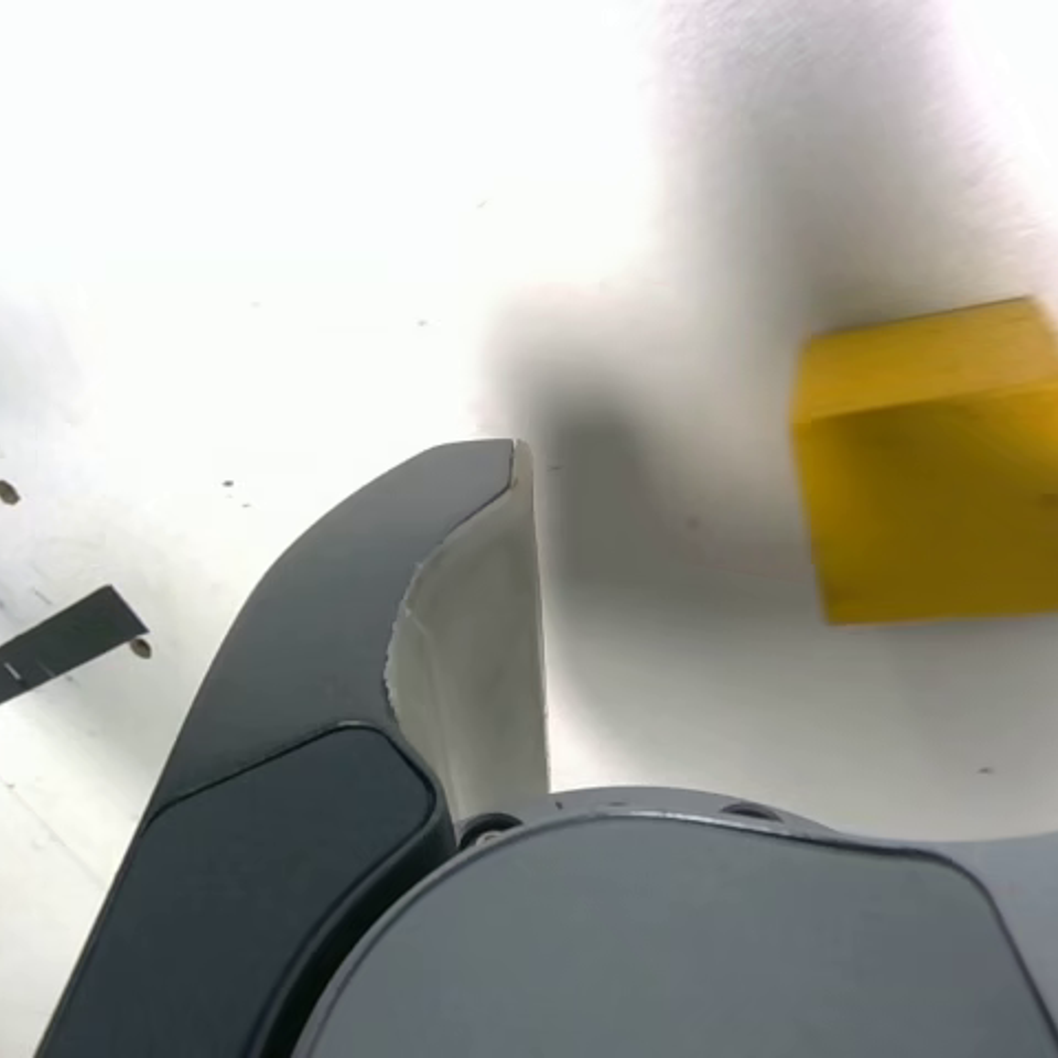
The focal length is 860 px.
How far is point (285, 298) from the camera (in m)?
0.200
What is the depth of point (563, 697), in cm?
23.6
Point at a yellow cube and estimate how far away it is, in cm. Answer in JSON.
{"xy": [944, 461], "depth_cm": 13.0}
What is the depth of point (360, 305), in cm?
19.5
